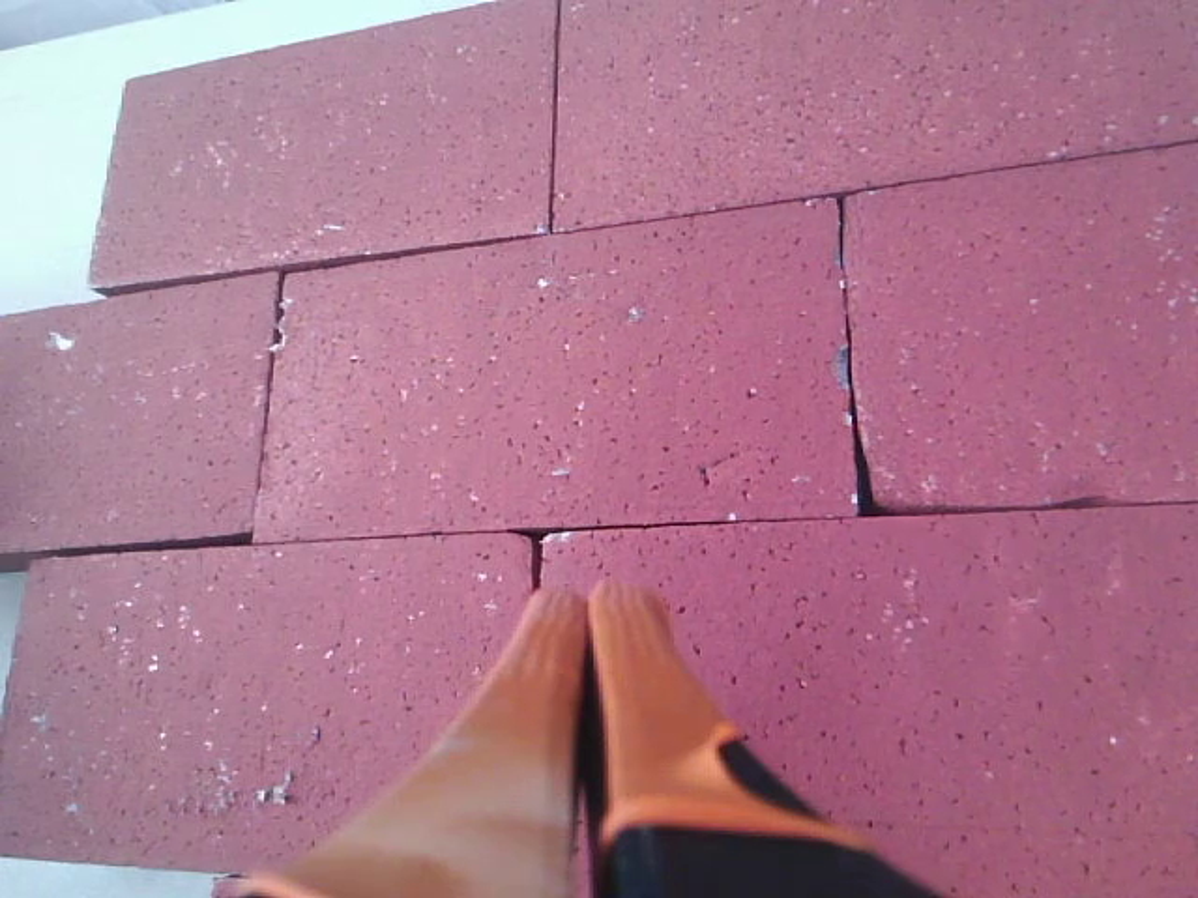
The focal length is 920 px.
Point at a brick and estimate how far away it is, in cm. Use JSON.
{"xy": [1024, 300], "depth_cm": 30.6}
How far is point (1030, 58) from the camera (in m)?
0.329
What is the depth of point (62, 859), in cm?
36.2
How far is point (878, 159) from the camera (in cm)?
33.6
